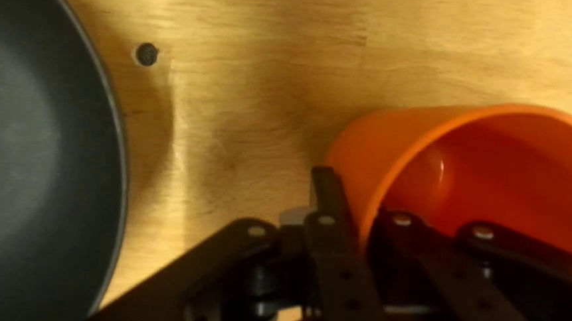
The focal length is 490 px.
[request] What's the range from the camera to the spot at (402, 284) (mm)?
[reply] 116mm
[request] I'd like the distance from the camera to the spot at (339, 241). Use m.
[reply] 0.117m
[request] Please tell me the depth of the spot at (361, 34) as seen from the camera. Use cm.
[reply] 20.3cm
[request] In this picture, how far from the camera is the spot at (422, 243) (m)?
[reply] 0.120m
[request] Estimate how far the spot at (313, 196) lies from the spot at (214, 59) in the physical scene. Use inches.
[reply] 3.2in
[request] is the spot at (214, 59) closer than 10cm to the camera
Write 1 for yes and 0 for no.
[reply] 0
